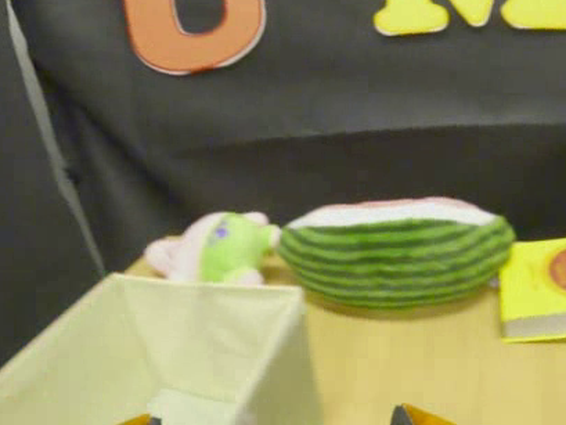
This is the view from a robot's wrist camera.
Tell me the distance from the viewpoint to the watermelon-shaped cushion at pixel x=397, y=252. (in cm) I'd estimate 48.0 cm.
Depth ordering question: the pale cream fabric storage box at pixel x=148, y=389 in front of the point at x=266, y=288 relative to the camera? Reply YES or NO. NO
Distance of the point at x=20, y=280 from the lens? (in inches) The point at x=20, y=280 sits about 33.7 in away.
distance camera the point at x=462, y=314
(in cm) The point at x=462, y=314 sits about 52.1 cm away.
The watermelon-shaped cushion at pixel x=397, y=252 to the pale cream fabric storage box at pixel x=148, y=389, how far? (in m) Just about 0.315 m.
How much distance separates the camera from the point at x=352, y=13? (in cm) The camera is 66.7 cm from the point at x=352, y=13.
